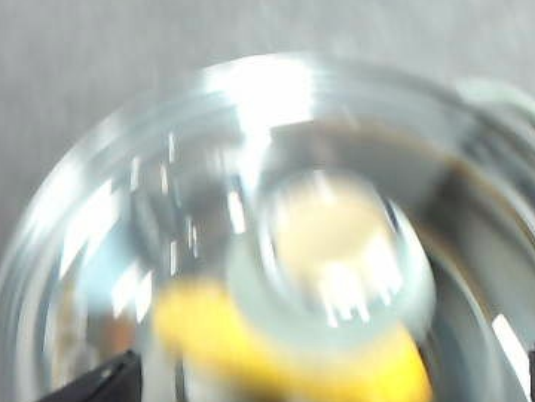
Query: Determine whether the corn located at <297, 359> is within 7.4in of the end-effector fingertips.
Result: Yes
Query: Is the knob located at <329, 265> less than 1.5in from the gripper's fingertips?
Result: No
